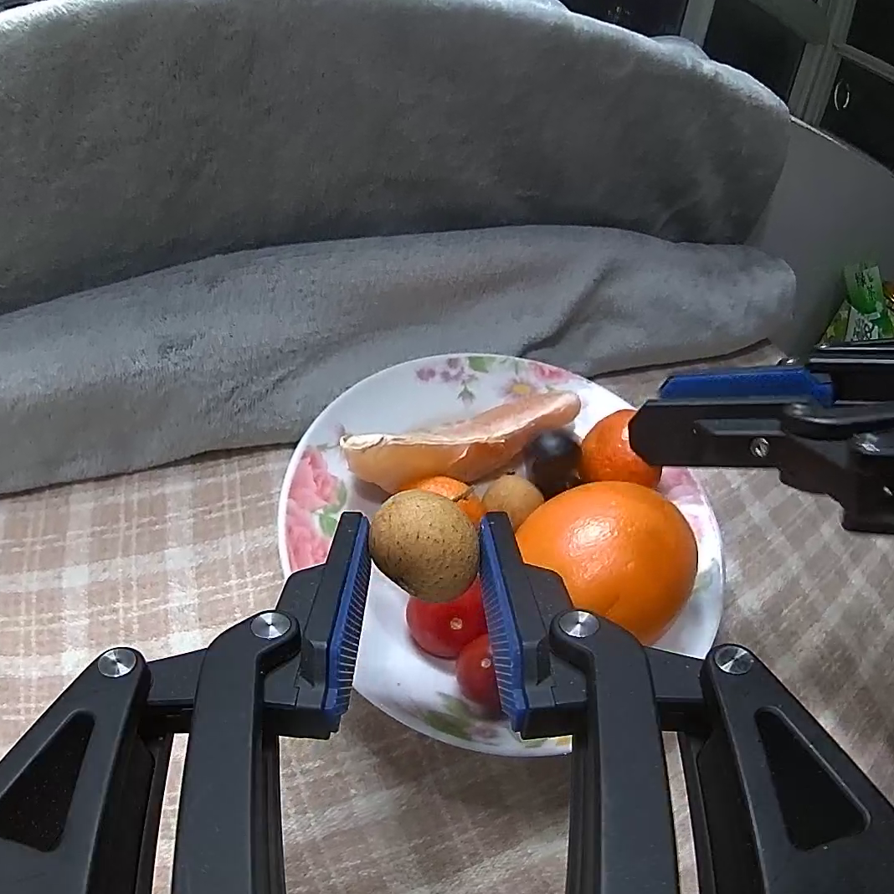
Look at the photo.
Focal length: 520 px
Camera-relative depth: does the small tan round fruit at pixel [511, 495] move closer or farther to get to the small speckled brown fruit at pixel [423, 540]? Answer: Closer
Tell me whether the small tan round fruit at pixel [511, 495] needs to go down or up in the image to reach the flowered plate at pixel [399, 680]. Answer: Down
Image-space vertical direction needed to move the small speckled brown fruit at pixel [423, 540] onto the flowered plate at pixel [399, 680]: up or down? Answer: Down
